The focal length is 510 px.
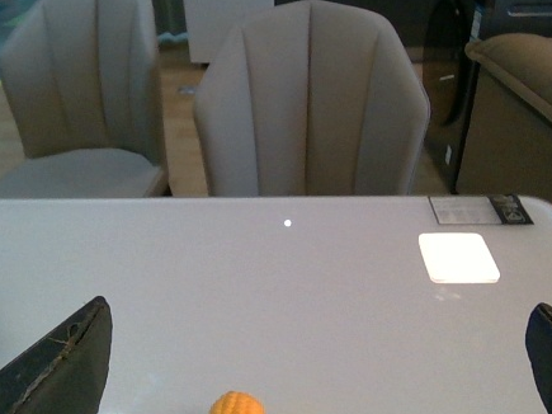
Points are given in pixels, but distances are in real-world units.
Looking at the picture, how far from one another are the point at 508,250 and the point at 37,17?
48.87 inches

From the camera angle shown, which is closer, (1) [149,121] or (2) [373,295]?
(2) [373,295]

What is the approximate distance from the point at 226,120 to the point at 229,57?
124 millimetres

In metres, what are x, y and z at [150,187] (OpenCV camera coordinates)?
(-0.327, -0.051, 1.318)

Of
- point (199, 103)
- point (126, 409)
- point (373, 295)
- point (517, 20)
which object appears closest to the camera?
point (126, 409)

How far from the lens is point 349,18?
101.9 centimetres

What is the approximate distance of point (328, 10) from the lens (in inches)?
40.18

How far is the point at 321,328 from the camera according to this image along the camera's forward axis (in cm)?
56.3

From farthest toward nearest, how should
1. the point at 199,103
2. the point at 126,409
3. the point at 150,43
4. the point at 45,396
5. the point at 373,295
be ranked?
the point at 150,43 → the point at 199,103 → the point at 373,295 → the point at 126,409 → the point at 45,396

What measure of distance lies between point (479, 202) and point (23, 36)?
1.18 m

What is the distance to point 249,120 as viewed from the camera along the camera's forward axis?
3.497ft

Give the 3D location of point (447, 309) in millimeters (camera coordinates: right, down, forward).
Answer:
(199, 119, 586)

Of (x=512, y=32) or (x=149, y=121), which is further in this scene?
(x=512, y=32)

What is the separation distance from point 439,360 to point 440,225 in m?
0.25

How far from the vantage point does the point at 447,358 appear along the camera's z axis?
523 millimetres

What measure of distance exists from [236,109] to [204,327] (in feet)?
1.90

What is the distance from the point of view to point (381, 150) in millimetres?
1068

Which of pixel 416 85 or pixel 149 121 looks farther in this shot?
pixel 149 121

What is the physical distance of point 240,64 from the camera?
102.4 centimetres

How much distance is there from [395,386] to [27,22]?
128.0cm

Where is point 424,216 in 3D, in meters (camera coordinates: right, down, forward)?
(0.218, 0.014, 0.743)

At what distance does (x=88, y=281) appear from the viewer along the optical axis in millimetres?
635

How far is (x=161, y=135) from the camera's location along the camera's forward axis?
1.39 meters
